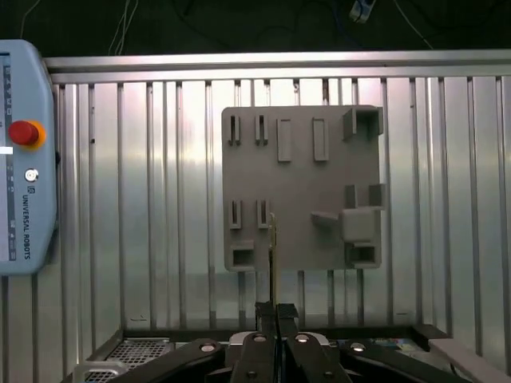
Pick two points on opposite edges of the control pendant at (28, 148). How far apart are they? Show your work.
Actual span ~ 29.1 cm
Endpoints: (28, 42), (28, 274)
Apparent span = 274 - 42 = 232 px
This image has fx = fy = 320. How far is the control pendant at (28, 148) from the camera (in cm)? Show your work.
Depth = focal length * actual span / apparent span = 320 * 29.1 / 232 = 40.1 cm
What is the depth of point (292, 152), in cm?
41.8
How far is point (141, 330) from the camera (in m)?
0.42
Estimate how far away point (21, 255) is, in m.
0.39
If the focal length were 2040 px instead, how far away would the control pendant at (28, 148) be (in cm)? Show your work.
Depth = focal length * actual span / apparent span = 2040 * 29.1 / 232 = 255.9 cm
